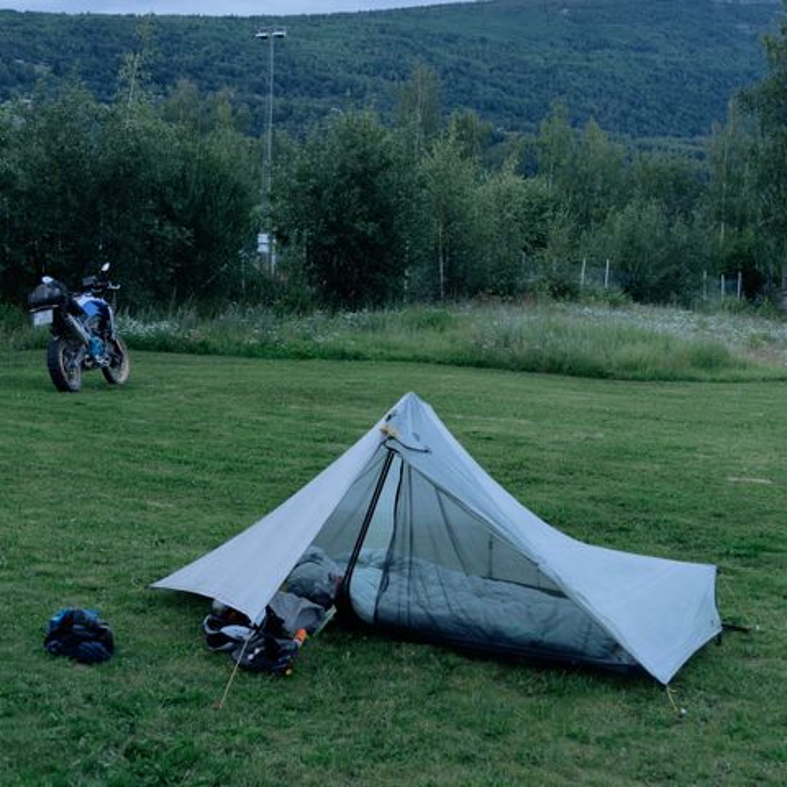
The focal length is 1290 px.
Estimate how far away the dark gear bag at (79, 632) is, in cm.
586.3
